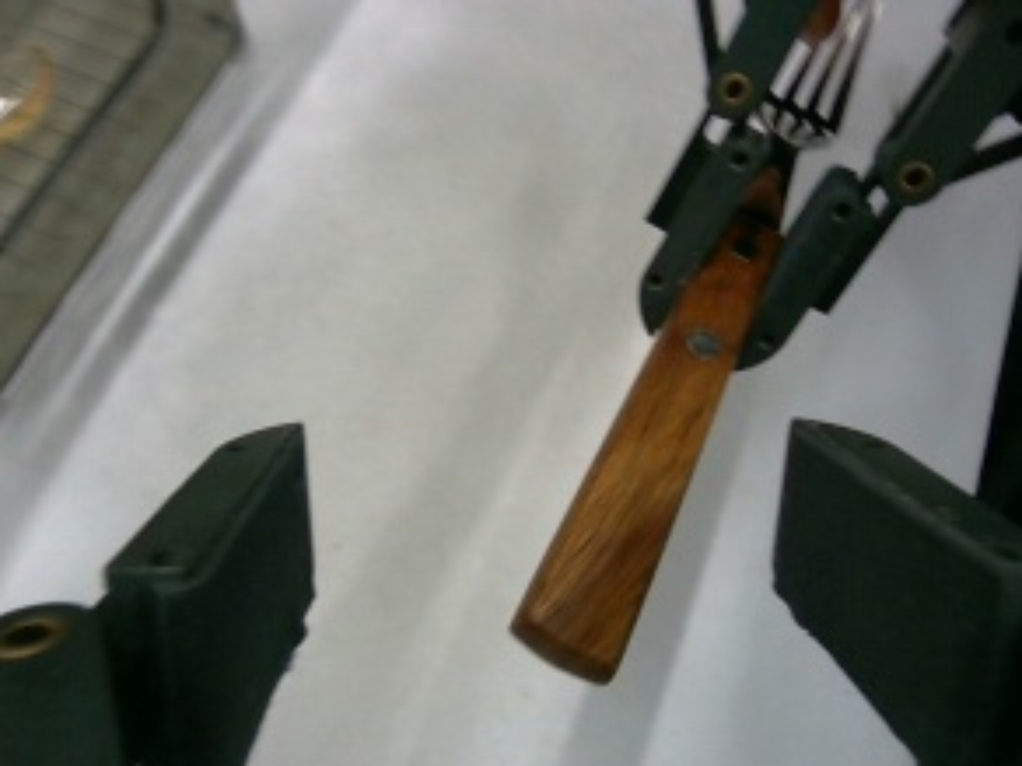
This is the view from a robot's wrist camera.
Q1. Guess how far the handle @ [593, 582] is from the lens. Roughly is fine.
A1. 11 cm

